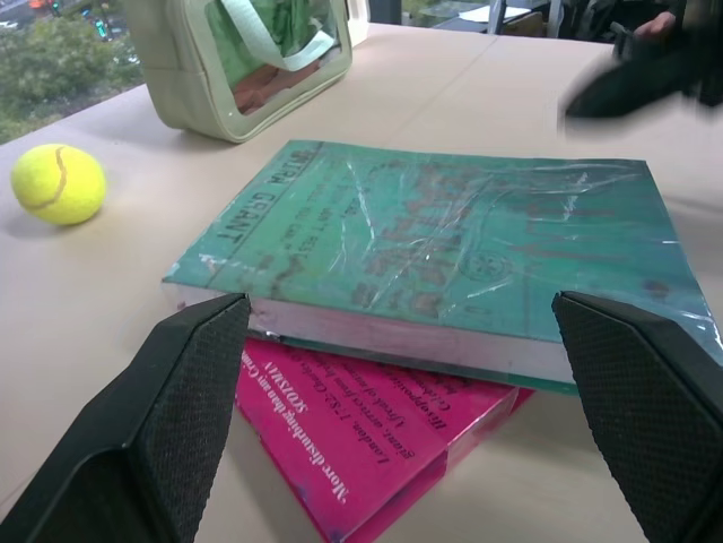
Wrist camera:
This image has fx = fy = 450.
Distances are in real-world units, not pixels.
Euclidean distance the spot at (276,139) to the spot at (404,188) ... 22 cm.
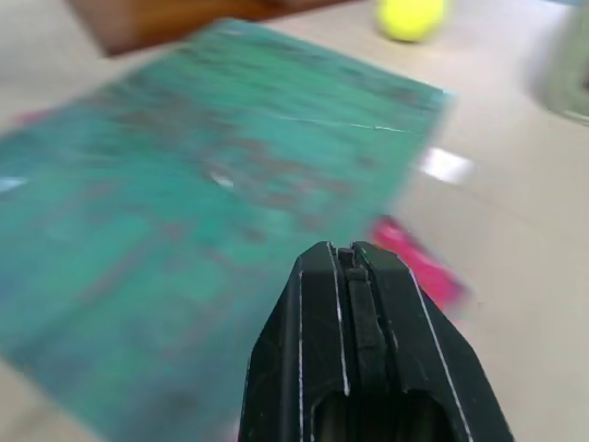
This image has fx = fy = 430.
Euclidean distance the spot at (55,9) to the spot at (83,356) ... 43 cm.
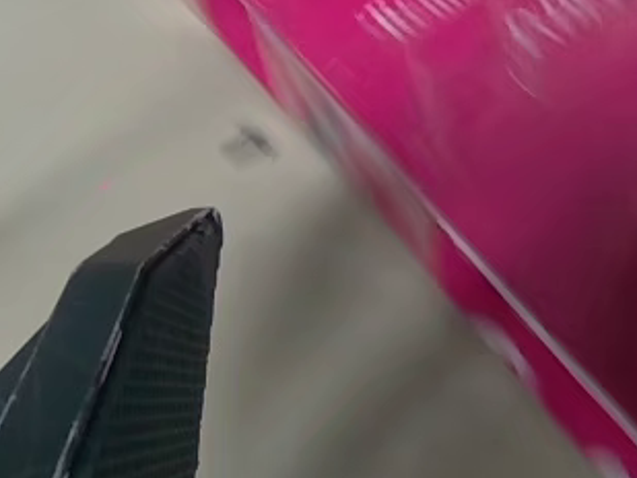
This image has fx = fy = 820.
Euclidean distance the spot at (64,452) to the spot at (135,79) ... 10 cm.
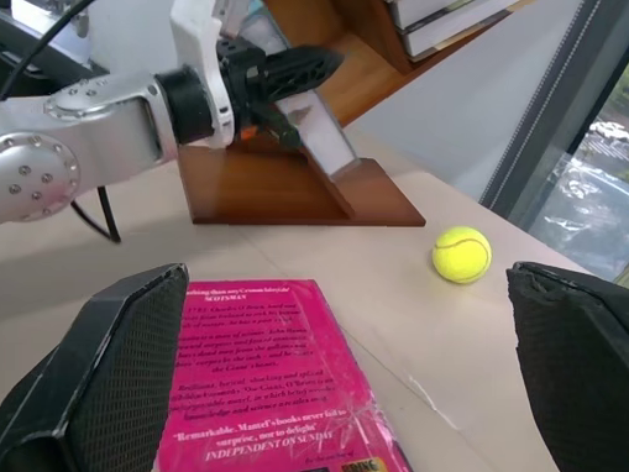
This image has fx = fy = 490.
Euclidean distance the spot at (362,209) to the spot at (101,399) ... 53 cm.
